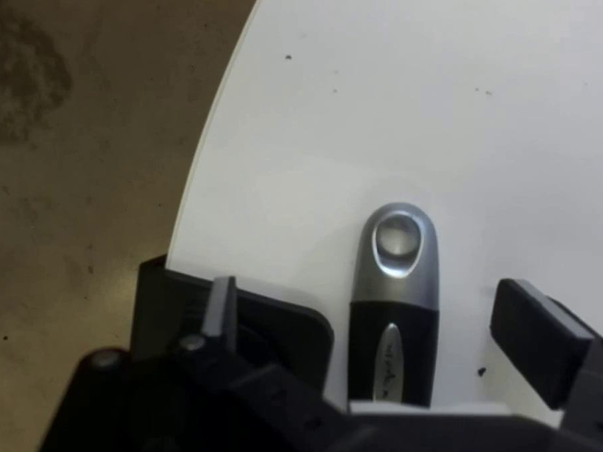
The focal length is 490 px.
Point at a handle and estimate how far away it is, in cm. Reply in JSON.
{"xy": [394, 314], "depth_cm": 15.9}
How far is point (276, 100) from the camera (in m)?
0.18
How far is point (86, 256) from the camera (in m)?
1.11
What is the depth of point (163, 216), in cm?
104.0
